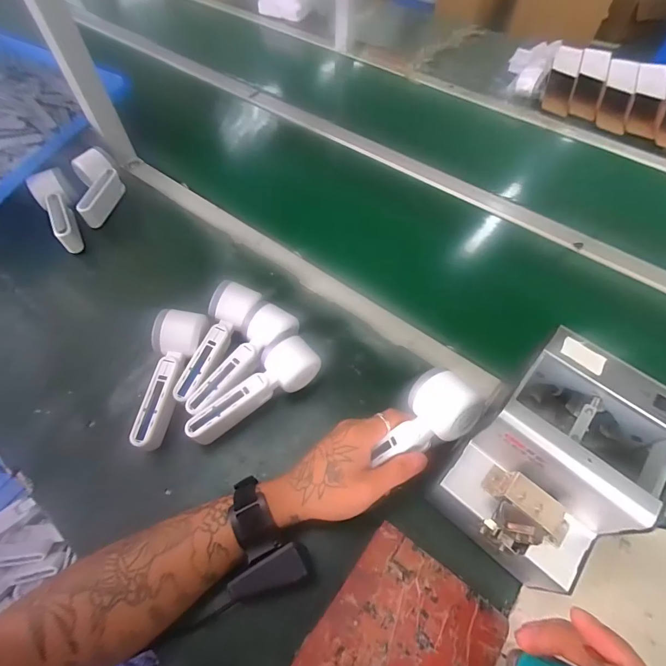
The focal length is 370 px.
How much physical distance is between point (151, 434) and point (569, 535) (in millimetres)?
407

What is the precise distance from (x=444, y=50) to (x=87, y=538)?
1280mm

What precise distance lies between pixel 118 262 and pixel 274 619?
569mm

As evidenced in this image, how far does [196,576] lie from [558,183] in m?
0.998

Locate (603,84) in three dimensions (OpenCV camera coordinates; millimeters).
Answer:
(602, -554, 815)

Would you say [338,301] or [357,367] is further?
[338,301]

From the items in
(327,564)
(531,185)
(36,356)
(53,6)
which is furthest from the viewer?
(531,185)

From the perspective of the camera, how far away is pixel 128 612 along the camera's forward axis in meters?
0.291

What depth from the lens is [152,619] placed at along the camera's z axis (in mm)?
300

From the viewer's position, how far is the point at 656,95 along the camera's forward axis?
2.608ft

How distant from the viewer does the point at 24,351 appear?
17.87 inches

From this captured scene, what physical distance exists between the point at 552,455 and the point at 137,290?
679 mm

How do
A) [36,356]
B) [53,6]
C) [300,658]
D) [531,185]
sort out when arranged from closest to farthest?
[300,658]
[36,356]
[53,6]
[531,185]

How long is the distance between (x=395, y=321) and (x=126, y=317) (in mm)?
480

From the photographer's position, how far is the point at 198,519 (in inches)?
13.07

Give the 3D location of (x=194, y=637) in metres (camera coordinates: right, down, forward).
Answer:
(-0.125, 0.274, 0.329)

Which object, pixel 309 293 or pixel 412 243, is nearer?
pixel 309 293

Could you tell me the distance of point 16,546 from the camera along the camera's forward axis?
725 mm

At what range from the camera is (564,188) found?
2.757 feet

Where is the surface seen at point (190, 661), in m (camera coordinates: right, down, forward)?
(-0.126, 0.290, 0.323)

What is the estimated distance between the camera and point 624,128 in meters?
0.792

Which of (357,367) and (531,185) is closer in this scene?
(357,367)

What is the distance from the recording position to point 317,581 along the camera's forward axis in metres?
0.355
